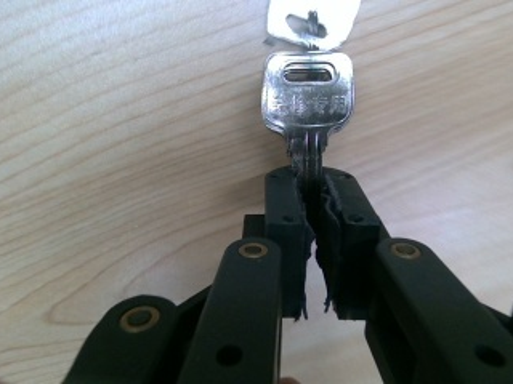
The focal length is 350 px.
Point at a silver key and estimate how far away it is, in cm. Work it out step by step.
Pixel: (306, 100)
Opposite edges: (307, 53), (307, 191)
Apparent size = 191 - 53 = 138 px
True size ≈ 3.5 cm
Depth = focal length * true size / apparent size = 350 * 3.5 / 138 = 8.9 cm
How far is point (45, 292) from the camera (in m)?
0.121
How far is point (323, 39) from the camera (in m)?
0.095
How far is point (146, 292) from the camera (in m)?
0.124
